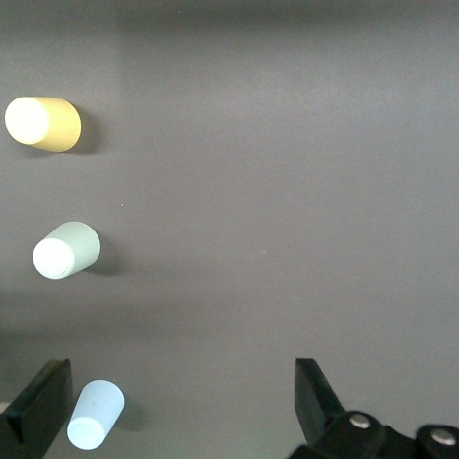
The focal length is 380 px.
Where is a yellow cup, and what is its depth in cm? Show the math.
Position in the image: (41, 122)
Endpoints: (6, 124), (80, 124)
Size in pixels = 80 - 6 = 74 px
Physical size ≈ 10.0 cm
Depth = focal length × physical size / size in pixels = 380 × 10.0 / 74 = 51.4 cm
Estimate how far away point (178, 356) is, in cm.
61.8
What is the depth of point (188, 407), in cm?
63.7
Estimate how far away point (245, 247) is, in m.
0.574
